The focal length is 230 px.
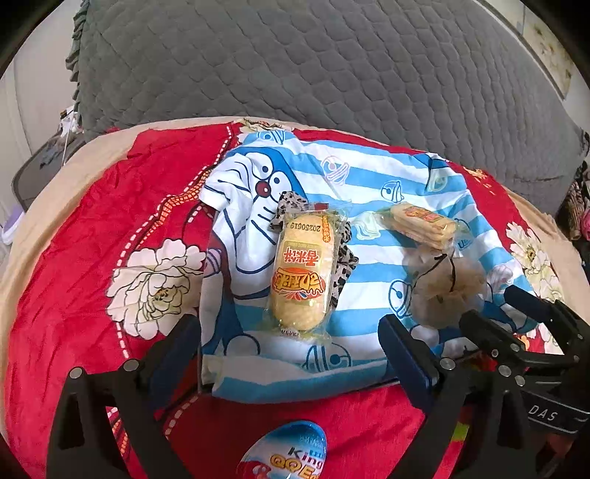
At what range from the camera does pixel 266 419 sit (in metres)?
0.12

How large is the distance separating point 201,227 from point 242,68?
365 mm

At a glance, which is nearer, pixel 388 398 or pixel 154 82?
pixel 388 398

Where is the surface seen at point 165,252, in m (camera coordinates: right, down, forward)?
(-0.110, 0.000, 0.177)

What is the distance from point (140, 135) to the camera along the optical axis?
30.0 centimetres

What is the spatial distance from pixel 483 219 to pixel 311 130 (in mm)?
316

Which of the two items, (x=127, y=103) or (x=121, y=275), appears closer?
(x=121, y=275)

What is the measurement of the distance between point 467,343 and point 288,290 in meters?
0.15

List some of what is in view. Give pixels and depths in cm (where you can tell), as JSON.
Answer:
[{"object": "red flower sheet", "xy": [85, 235]}, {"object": "blue striped cloth", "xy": [372, 184], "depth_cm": 26.2}, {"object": "long rice cracker pack", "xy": [301, 272], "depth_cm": 14.7}]

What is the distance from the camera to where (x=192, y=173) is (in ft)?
0.82

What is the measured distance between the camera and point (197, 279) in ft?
0.56

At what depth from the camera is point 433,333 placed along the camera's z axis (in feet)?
0.55

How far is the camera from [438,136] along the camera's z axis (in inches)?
16.87

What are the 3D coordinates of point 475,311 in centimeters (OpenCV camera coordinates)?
(12.0, 3.9, 11.0)

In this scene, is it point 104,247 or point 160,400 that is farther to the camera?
point 104,247

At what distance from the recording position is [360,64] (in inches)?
13.00

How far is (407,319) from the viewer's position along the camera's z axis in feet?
0.59

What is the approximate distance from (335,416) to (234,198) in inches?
7.15
